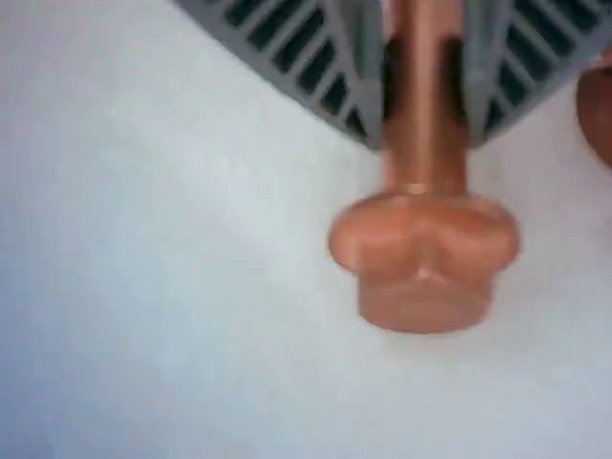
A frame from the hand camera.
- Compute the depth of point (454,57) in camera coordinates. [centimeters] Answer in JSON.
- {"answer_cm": 8.6}
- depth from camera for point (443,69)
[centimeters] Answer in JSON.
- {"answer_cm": 8.5}
